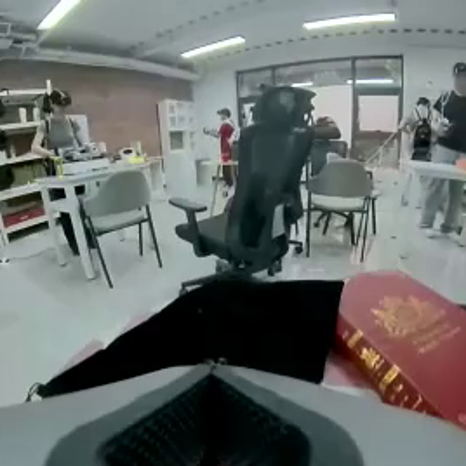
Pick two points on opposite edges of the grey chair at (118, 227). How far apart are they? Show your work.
Physical size ~ 49.3 cm
Edges: (87, 235), (151, 219)
Size in pixels = sqrt((151 - 87)**2 + (235 - 219)**2) = 66 px
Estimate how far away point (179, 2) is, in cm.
278.5
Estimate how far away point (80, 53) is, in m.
3.33
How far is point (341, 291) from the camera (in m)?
0.33
